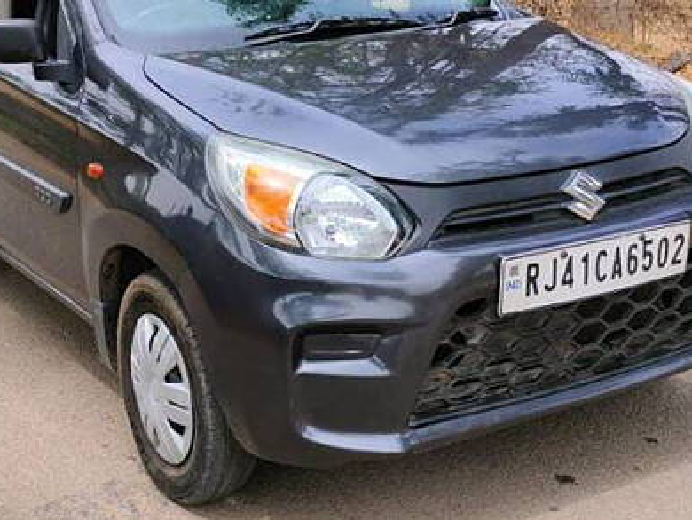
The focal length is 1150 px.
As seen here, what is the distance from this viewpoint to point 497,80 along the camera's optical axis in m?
3.32

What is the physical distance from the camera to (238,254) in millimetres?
2878

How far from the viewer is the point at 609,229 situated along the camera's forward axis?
2.99m

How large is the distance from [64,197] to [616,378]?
183cm

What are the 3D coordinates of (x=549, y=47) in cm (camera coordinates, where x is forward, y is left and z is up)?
(369, -66, 69)

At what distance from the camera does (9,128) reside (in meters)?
4.16

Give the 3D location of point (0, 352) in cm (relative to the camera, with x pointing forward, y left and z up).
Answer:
(476, 142, -38)

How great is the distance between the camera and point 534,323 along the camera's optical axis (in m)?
2.99

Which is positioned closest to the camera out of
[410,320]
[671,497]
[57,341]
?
[410,320]

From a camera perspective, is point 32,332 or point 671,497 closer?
point 671,497

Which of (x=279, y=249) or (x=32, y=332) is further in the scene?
(x=32, y=332)

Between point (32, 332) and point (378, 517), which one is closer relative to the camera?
point (378, 517)

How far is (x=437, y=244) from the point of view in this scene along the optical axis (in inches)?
112

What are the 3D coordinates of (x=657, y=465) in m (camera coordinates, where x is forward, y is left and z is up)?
(3.49, -0.93, -0.62)

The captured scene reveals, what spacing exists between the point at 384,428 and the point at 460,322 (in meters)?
0.33

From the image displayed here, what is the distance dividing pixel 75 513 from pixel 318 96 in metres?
1.42

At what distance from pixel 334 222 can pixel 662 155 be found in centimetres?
97

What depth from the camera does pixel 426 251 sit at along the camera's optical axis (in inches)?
111

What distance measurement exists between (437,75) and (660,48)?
5717mm

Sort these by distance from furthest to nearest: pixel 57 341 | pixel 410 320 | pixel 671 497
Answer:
pixel 57 341, pixel 671 497, pixel 410 320

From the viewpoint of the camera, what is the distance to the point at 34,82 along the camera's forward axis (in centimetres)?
391

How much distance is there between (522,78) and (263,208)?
947 mm

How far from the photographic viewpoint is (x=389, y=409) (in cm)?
287
